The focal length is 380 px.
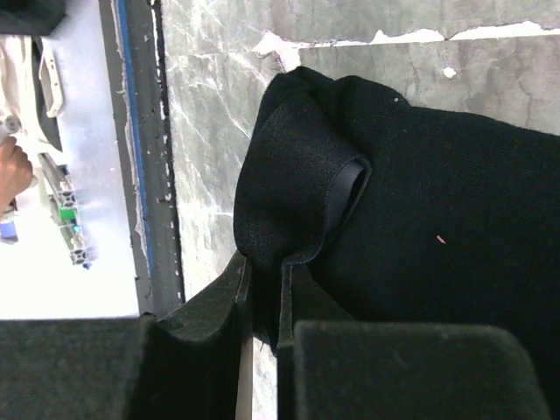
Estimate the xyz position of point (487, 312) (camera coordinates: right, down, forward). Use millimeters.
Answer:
(48, 24, 87)

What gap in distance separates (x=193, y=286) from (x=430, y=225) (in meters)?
0.216

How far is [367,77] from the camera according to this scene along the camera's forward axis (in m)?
0.115

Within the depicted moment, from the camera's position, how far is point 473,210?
8.7cm

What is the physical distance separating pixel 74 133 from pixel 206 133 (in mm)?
430

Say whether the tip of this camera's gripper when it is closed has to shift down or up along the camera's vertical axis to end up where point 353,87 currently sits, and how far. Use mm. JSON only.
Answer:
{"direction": "up", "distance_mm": 56}

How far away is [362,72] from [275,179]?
0.043 meters

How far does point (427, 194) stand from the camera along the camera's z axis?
9.5 centimetres

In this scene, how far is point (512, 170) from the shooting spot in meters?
0.081

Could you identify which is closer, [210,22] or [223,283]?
[223,283]

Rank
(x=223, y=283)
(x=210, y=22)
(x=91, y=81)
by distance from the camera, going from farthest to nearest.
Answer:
(x=91, y=81) > (x=210, y=22) > (x=223, y=283)

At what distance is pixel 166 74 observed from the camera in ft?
0.792

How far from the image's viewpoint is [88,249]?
2.261ft

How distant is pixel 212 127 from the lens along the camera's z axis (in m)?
0.205

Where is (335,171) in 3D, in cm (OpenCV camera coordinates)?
(1.6, -1.1, 10.6)

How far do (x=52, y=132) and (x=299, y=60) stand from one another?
36.05 inches

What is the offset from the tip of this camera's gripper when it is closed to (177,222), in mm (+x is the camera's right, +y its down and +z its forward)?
(-73, -9, 131)

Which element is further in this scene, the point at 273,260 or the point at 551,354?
the point at 273,260

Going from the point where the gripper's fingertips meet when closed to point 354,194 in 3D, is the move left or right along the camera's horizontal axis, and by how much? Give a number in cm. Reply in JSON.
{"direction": "right", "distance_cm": 2.5}

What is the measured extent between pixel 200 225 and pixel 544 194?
0.654 feet

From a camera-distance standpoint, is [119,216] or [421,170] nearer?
[421,170]

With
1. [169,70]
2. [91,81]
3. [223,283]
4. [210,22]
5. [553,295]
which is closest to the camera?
[553,295]

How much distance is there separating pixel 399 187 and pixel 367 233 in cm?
1.8

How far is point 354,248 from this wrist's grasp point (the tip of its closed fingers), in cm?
4.3

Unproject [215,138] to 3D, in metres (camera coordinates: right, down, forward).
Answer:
(-0.035, -0.038, 0.205)

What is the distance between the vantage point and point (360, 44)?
11.5 centimetres

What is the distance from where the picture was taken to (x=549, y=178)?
7.6cm
